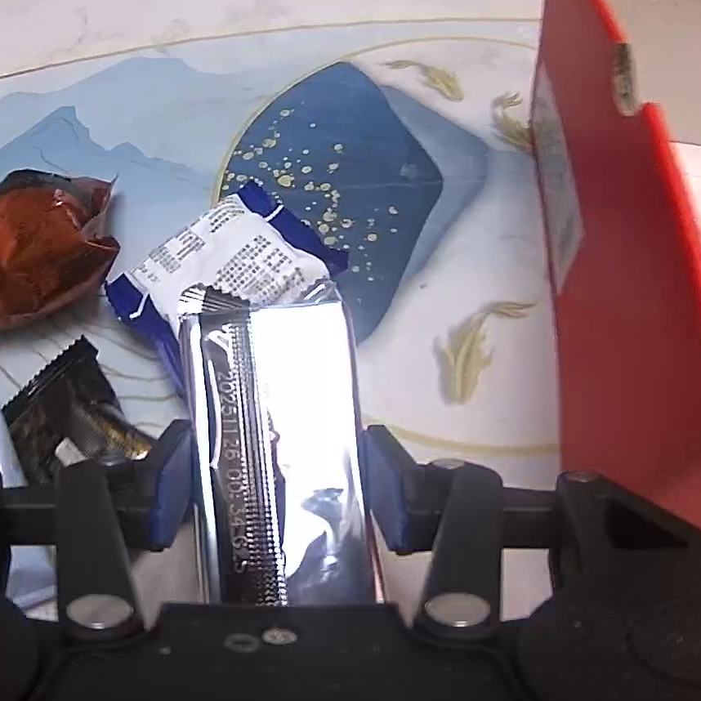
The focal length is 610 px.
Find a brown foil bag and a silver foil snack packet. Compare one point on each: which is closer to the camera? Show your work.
Brown foil bag: pixel (33, 248), depth ≈ 21.3 cm
Silver foil snack packet: pixel (269, 377), depth ≈ 14.1 cm
Depths: 14.1 < 21.3
Closer to the camera: silver foil snack packet
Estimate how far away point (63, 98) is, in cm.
34.6
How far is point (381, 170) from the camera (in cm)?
27.1
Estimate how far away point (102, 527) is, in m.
0.074
